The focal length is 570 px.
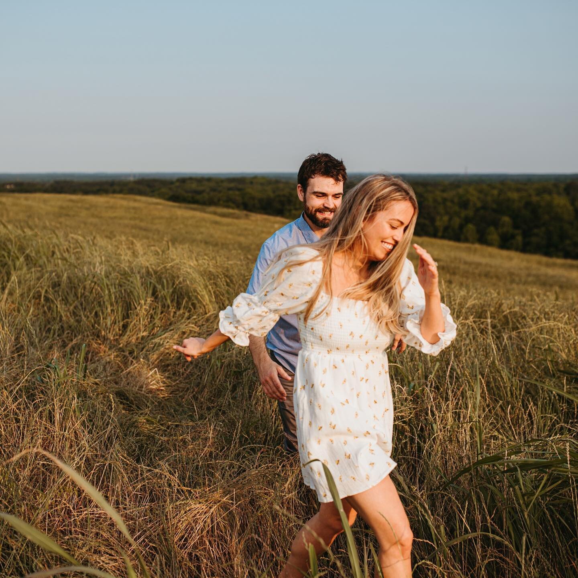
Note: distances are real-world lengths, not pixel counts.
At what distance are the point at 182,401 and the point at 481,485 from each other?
2.01 m

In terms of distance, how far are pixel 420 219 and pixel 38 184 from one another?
36.0 metres

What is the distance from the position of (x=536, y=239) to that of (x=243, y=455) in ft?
157

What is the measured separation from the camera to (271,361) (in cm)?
255

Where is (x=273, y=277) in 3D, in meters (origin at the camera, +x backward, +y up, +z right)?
(-1.94, 0.04, -0.05)

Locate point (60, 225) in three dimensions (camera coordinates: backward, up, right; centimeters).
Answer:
(-1448, 163, -583)

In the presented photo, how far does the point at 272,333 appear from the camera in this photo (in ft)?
9.66

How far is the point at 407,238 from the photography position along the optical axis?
1.87m

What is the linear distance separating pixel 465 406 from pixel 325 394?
142 centimetres

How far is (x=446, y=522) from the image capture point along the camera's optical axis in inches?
85.9

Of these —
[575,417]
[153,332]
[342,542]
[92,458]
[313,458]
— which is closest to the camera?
[313,458]

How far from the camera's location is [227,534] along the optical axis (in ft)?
7.17

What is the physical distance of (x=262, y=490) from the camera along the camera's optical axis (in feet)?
7.73

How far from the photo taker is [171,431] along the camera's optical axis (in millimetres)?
3059

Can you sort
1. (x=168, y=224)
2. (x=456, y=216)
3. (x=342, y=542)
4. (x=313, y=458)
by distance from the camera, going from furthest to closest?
(x=456, y=216) > (x=168, y=224) > (x=342, y=542) > (x=313, y=458)

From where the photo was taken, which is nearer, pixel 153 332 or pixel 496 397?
pixel 496 397

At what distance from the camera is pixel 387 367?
193 cm

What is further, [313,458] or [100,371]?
[100,371]

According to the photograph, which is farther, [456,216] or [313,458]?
[456,216]

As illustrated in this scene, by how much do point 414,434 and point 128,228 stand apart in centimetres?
1552

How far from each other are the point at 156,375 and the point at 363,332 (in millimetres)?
2305

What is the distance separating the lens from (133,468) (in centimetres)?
262

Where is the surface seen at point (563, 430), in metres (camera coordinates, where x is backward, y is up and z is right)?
(-2.92, -0.73, 1.41)
